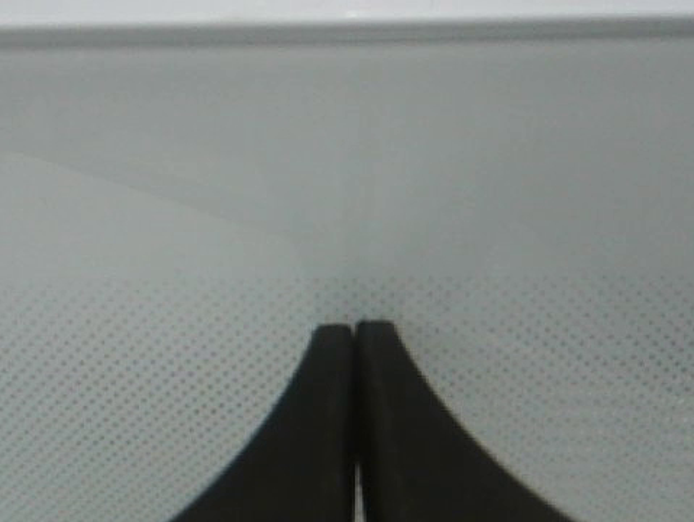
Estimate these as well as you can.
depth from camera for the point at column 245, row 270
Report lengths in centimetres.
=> Maybe 12.0 centimetres.
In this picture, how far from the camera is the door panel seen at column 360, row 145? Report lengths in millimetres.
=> Roughly 110 millimetres from the viewpoint.
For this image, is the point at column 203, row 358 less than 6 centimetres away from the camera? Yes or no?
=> No.
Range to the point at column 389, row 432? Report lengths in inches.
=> Estimated at 3.4 inches.
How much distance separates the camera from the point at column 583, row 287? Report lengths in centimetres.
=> Close to 12.1 centimetres.
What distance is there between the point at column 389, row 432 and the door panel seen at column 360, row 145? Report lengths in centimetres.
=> The distance is about 4.5 centimetres.
